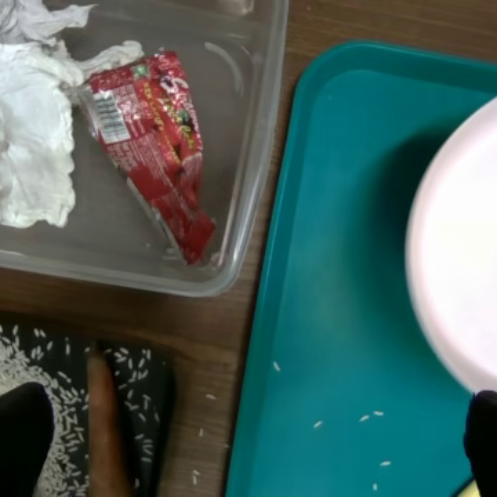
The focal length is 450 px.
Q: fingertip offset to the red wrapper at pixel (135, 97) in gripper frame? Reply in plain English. 79 mm to the left, 34 mm up and 226 mm forward, relative to the hand.
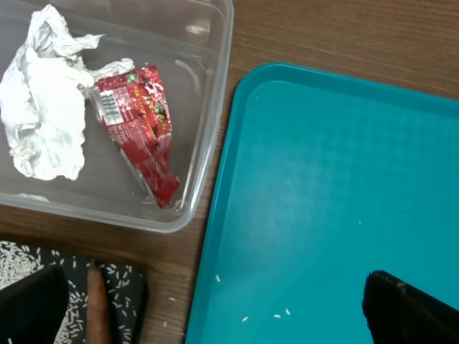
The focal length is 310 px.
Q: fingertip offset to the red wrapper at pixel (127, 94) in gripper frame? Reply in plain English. 85 mm to the left, 9 mm up and 227 mm forward, relative to the hand.
